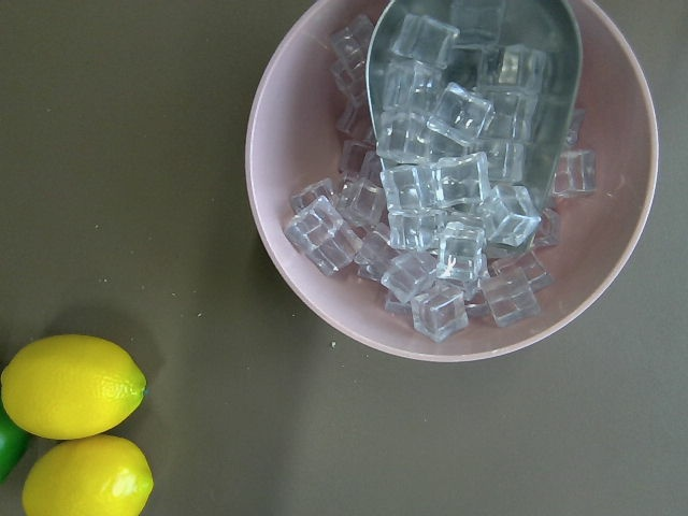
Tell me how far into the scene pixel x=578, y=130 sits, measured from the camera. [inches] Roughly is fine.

Around 11 in.

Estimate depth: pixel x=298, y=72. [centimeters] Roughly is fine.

I'd say 27 cm.

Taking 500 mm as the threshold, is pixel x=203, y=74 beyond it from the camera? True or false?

False

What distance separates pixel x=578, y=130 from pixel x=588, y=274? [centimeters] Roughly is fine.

I get 9 cm.

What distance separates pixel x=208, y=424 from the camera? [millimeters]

That's 370 mm.

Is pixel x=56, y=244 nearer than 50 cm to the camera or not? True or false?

True

